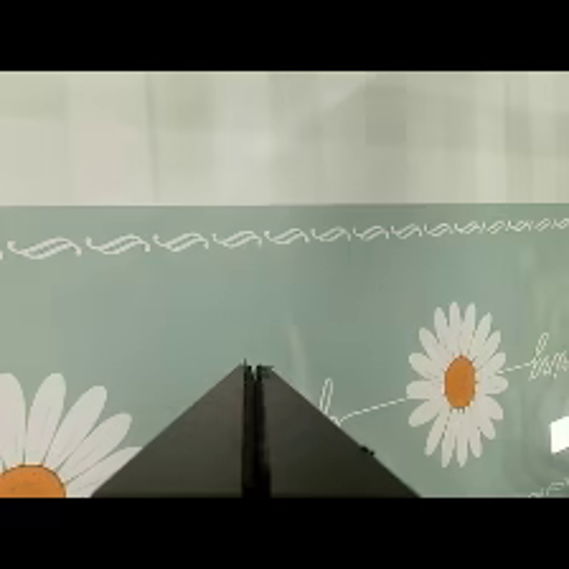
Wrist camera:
Operator: Which lies at a shorter distance from the camera: the point at (255, 280) or the point at (468, 123)?
Robot: point at (255, 280)
Operator: Which lies at a shorter distance from the camera: the point at (102, 321) or the point at (557, 405)?
Robot: point at (102, 321)
Operator: Which lies at a shorter distance from the camera: the point at (519, 359) or the point at (285, 240)?
Robot: point at (285, 240)
Operator: Let me know the depth of the point at (130, 394). (Unit: centimetres)
Robot: 29.7
